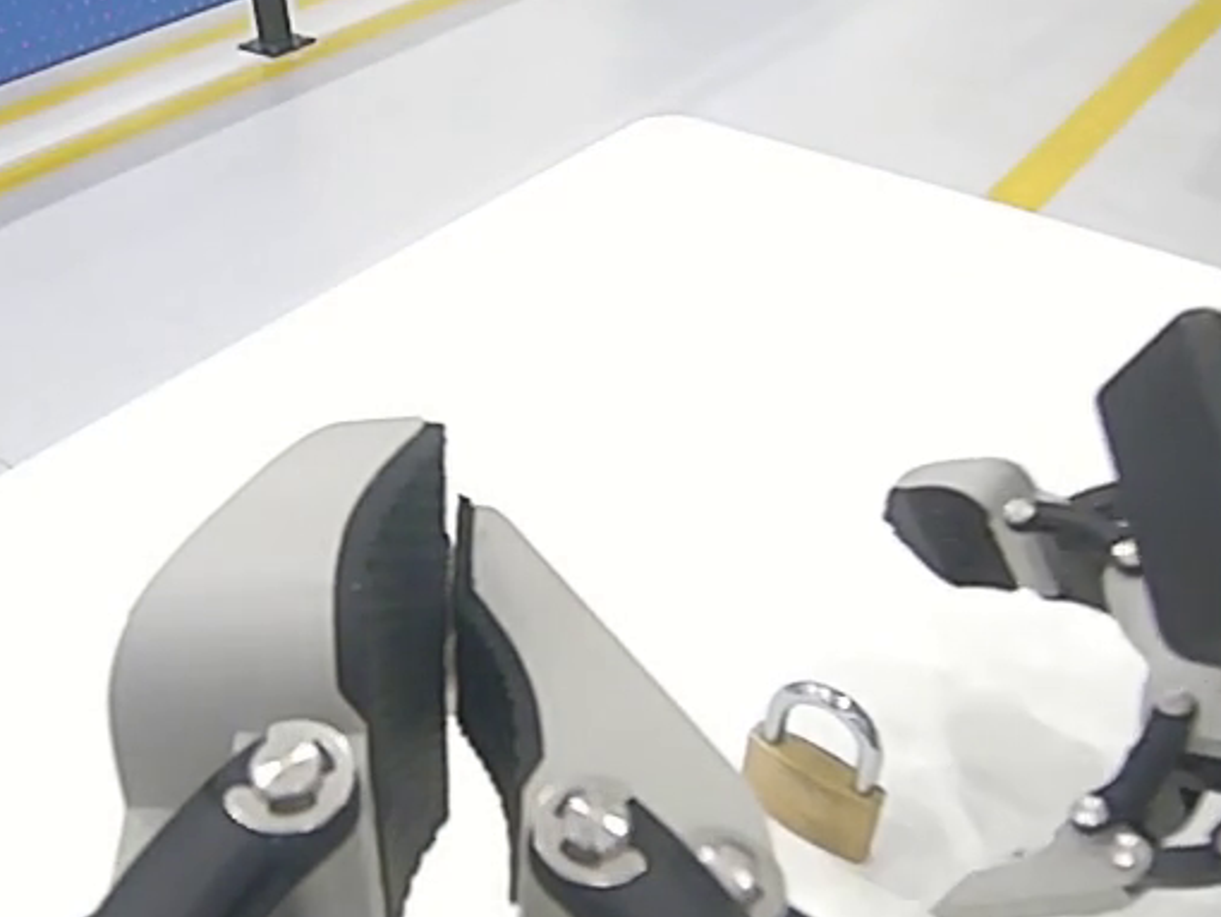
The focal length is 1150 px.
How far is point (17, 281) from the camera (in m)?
1.856
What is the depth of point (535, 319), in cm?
61.1
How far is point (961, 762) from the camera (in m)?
0.394
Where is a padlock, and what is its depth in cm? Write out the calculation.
Position in the image: (815, 762)
Edge pixels: (751, 730), (883, 796)
Size in the image = sqrt((883 - 751)^2 + (796 - 730)^2) = 148 px
Physical size: about 4.4 cm
Distance = focal length * physical size / size in the image = 1150 * 4.4 / 148 = 34.2 cm
